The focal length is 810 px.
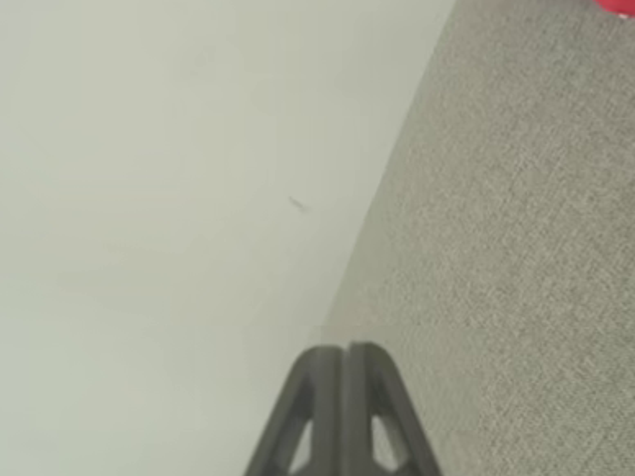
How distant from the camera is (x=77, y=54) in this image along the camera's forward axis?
556 mm

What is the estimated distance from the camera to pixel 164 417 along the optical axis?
65.9 centimetres

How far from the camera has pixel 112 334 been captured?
2.059 ft

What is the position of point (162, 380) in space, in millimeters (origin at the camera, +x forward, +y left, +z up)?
(647, 124, -114)

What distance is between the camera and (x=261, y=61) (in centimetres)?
56.8

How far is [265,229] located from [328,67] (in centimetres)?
12.4

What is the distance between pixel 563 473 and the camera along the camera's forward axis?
208mm

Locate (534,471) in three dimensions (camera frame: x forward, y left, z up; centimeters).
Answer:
(22.1, -6.2, -6.7)

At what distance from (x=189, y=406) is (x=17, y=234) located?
0.187m

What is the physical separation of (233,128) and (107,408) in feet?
0.820

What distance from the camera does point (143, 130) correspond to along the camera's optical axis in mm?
577

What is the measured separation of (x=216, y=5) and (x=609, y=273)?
39.8 centimetres

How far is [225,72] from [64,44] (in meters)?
0.103

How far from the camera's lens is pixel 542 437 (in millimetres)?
222

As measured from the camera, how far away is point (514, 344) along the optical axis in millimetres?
256

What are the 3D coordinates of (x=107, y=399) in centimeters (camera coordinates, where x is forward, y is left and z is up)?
(64.7, 16.8, -13.0)

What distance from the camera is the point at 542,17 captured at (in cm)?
31.3

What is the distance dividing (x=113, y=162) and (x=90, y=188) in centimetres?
2.6
